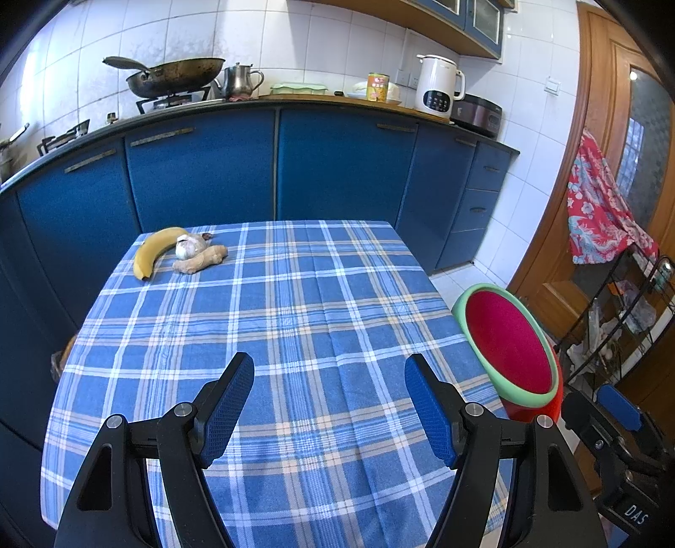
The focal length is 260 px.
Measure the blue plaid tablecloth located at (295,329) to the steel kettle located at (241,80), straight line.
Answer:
approx. 93.8cm
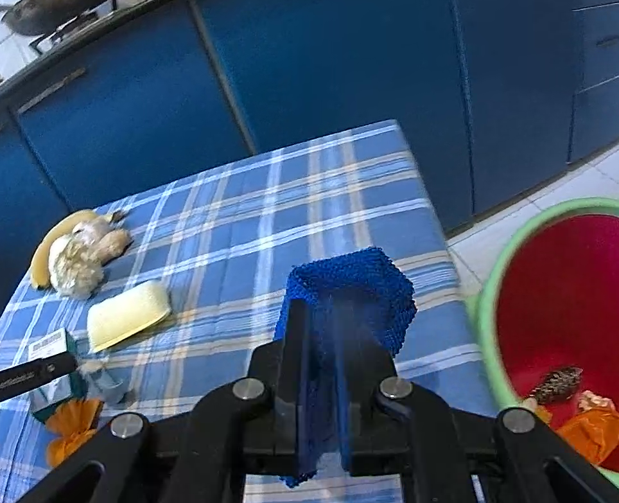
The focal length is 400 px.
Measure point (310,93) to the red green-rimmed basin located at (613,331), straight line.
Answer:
approx. 60.5cm
